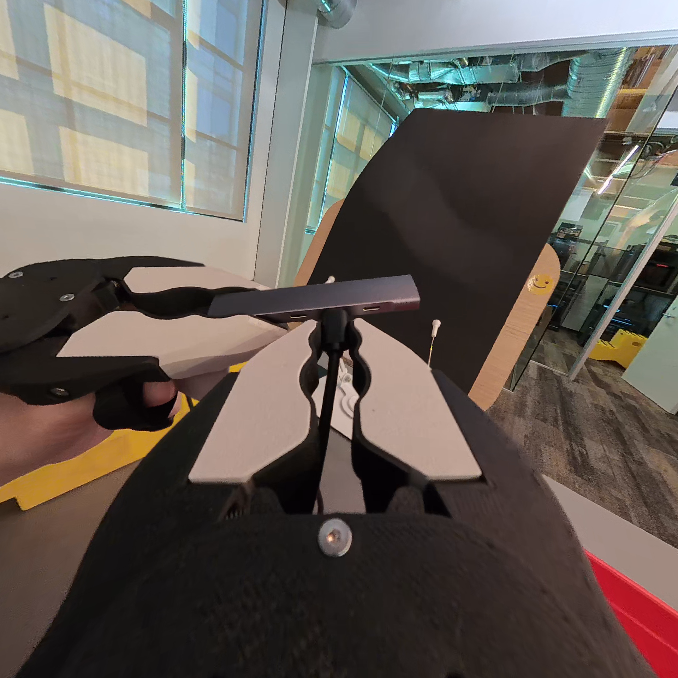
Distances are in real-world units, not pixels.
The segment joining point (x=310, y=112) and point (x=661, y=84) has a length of 2.96 metres.
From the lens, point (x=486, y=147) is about 0.41 metres away.
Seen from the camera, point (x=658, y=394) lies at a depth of 3.13 metres.
